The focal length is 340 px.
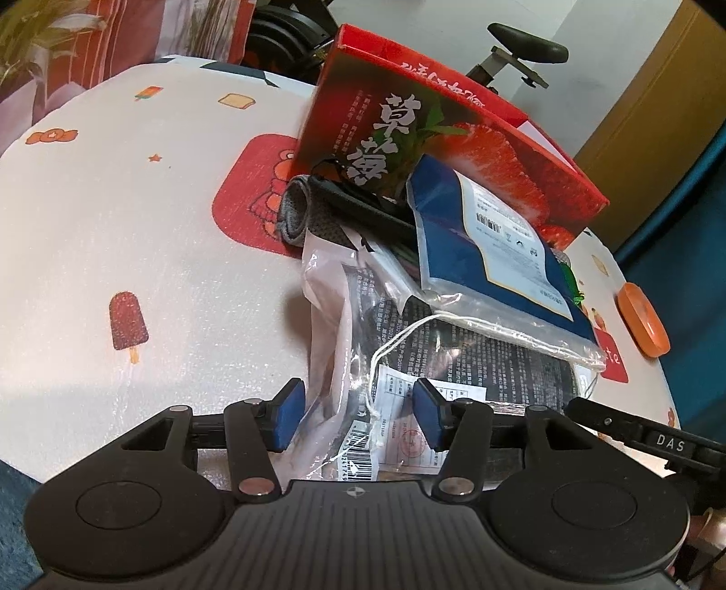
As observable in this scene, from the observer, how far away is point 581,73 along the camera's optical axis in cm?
66.0

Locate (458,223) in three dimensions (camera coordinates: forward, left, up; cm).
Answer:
(20.2, -6.3, 5.1)

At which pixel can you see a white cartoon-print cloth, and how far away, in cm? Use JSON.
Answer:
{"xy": [136, 227], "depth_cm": 18.7}

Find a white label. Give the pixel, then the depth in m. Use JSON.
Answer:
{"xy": [490, 236], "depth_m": 0.216}

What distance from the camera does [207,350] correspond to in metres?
0.166

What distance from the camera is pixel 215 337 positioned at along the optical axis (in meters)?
0.172

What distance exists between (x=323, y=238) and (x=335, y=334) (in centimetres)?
5.6

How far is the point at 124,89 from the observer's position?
27.8 centimetres

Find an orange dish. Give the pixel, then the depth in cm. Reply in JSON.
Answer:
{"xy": [645, 325], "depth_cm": 39.1}

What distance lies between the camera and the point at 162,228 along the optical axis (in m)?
0.196

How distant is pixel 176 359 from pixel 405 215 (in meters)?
0.159

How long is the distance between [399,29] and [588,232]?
35.28 inches

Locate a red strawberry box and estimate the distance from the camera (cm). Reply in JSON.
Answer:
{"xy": [454, 136], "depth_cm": 23.4}

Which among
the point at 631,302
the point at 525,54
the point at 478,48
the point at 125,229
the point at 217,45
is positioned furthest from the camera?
the point at 478,48

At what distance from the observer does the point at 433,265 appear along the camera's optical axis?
0.521 ft

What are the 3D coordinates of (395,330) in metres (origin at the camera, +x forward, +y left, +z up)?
(0.152, -0.017, -0.011)

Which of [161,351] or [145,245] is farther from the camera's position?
[145,245]

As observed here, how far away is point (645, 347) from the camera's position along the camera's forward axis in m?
0.391

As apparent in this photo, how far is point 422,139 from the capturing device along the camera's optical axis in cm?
23.8

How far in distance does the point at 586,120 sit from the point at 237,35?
0.900 m

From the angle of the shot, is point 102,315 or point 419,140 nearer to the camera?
point 102,315
